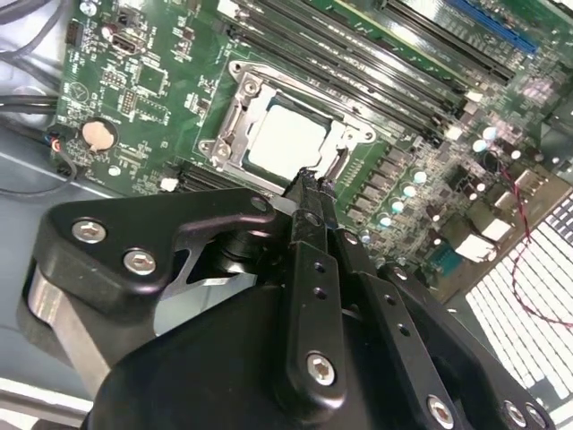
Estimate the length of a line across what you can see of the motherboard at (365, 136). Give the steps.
Actual size ≈ 31.1 cm
Endpoints: (61, 136), (540, 136)
Apparent size = 540 - 61 = 479 px
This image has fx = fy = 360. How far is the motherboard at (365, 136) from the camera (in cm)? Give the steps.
Depth = focal length × actual size / apparent size = 360 × 31.1 / 479 = 23.4 cm
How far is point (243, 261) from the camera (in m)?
0.108
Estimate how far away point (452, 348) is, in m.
0.095
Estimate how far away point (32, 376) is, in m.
0.140
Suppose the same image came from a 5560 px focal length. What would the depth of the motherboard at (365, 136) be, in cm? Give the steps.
Depth = focal length × actual size / apparent size = 5560 × 31.1 / 479 = 361.0 cm
